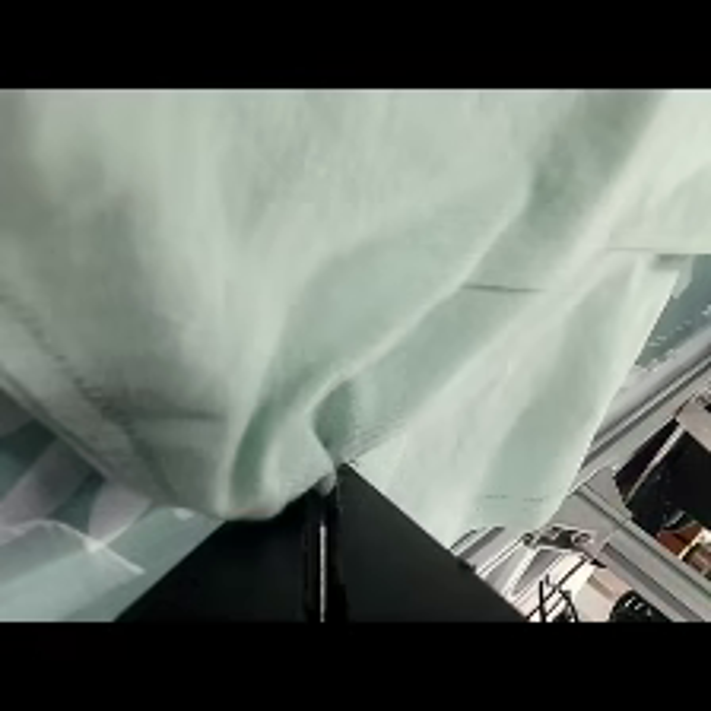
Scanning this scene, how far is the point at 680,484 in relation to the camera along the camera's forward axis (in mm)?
554
